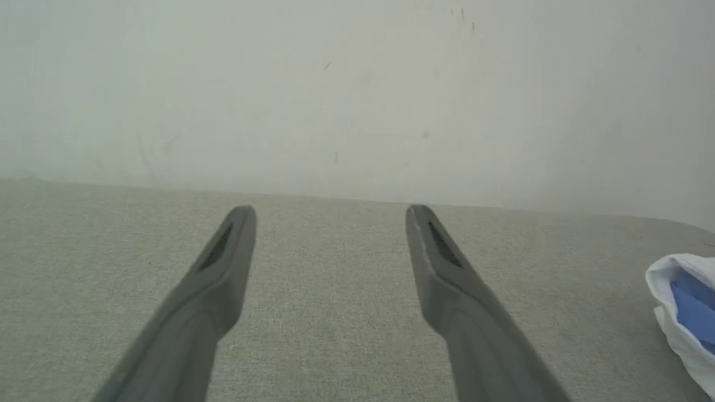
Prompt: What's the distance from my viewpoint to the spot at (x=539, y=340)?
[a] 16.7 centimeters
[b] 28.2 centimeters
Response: [b]

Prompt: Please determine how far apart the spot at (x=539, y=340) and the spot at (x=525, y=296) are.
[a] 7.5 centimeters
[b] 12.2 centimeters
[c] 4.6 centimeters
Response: [c]

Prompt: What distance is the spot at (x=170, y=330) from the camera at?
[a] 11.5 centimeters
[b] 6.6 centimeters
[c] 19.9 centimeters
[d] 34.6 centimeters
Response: [b]

